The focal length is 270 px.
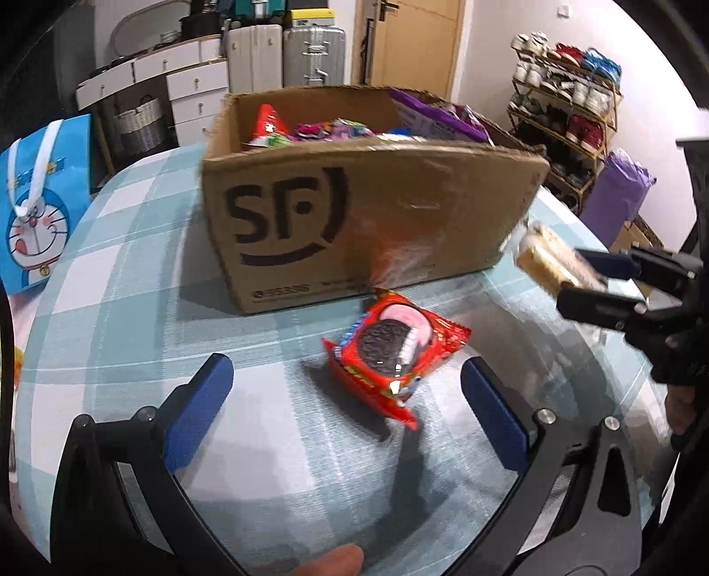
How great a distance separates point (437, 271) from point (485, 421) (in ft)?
0.412

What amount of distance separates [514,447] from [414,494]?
6.6 cm

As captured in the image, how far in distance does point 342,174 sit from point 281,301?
0.098 metres

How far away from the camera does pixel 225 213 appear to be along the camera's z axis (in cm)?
11.8

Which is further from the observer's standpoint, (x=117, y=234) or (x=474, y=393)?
(x=117, y=234)

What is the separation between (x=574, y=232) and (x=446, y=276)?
0.242 metres

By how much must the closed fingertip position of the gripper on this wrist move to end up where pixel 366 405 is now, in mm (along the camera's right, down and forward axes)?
(11, 32, 0)

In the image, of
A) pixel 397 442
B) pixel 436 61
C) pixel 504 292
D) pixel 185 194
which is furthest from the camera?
pixel 436 61

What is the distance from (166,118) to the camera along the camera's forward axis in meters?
1.528

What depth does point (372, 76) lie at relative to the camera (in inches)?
89.83

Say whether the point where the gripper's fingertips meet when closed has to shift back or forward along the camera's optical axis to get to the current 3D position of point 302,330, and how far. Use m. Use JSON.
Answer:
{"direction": "forward", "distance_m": 0.050}

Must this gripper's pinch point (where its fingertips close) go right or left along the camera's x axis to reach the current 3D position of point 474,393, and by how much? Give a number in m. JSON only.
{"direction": "right", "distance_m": 0.050}

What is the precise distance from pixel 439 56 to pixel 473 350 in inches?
132.71

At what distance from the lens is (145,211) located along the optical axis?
29.8 cm

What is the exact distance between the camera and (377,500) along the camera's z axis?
94 millimetres

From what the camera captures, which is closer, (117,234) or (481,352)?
(481,352)

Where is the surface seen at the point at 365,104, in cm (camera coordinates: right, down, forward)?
(2.3, -19.9, 26.8)

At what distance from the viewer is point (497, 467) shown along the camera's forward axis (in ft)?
0.328

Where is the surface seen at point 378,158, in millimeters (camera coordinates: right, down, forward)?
(15, -54, 116)

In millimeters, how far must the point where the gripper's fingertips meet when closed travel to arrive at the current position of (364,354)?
10

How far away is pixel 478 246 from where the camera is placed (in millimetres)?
180

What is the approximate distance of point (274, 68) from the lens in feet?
4.474

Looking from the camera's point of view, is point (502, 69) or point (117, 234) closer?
point (117, 234)

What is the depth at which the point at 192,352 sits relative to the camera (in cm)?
17.7

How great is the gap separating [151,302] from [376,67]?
3022mm

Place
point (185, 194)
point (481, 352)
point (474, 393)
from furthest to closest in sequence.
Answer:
point (185, 194) → point (481, 352) → point (474, 393)

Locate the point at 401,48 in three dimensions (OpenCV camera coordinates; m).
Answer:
(0.581, -2.400, 2.052)
